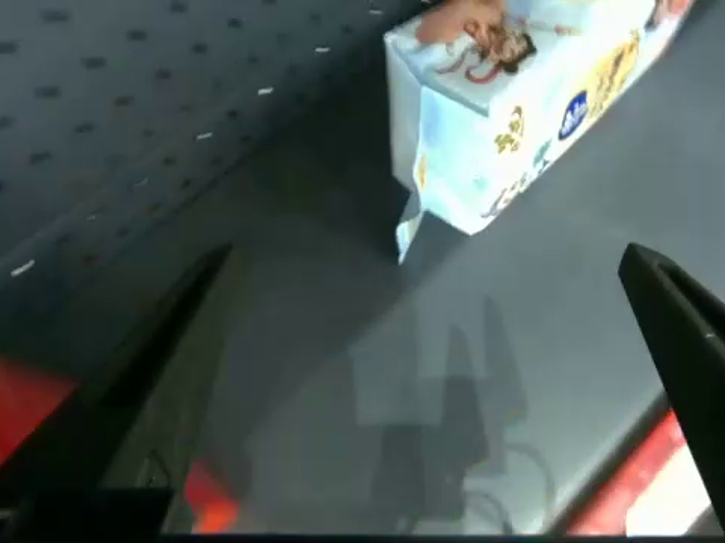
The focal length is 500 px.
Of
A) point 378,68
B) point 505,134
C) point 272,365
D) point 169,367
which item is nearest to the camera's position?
point 169,367

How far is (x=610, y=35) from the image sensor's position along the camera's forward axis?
0.752 ft

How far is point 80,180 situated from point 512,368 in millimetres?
259

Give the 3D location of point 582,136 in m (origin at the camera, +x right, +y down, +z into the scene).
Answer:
(0.142, -0.087, 0.311)

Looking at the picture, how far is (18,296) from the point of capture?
1.005ft

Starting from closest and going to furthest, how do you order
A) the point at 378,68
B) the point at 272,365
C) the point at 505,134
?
the point at 505,134, the point at 272,365, the point at 378,68

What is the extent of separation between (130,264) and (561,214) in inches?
10.79

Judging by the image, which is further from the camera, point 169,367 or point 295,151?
point 295,151

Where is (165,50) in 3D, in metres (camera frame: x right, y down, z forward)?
(-0.106, -0.120, 0.277)

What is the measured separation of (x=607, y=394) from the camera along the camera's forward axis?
23.8cm

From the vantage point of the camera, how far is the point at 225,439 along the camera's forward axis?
0.880 feet

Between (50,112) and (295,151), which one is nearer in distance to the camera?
(50,112)

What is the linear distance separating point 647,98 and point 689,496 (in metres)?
0.242

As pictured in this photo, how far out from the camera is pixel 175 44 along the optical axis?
10.97 inches

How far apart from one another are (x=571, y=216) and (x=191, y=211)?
0.246m

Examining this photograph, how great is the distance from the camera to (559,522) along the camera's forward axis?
0.220 metres

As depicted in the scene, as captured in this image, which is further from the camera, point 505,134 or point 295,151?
point 295,151

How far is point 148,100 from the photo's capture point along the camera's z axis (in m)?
0.286

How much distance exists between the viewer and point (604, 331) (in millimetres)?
252

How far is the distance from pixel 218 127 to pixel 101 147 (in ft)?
0.224

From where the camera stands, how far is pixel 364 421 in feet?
0.845

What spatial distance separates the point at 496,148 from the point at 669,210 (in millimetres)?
131

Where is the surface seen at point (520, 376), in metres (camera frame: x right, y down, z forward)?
(0.082, 0.055, 0.251)
